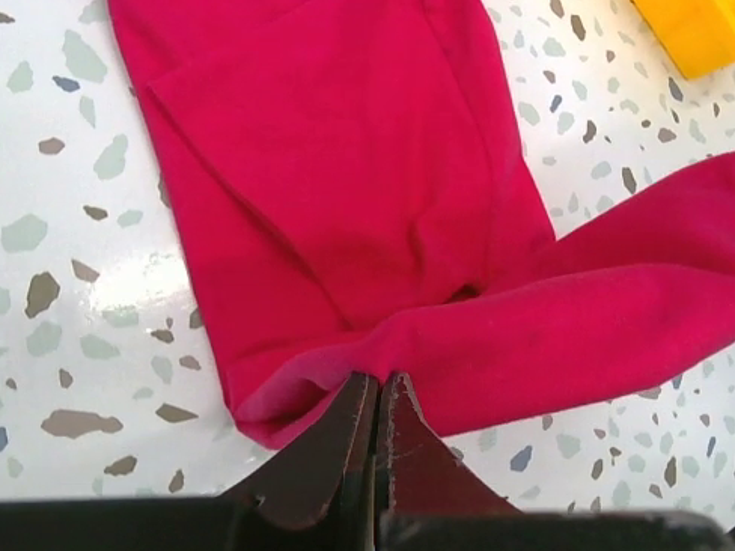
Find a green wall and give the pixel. no green wall in this image
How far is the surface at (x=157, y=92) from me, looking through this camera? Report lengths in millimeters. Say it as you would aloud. two hundred eighty-nine millimetres
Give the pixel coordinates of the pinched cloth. (x=372, y=235)
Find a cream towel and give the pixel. no cream towel in this image
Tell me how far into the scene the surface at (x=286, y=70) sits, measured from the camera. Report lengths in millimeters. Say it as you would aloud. three hundred fifteen millimetres
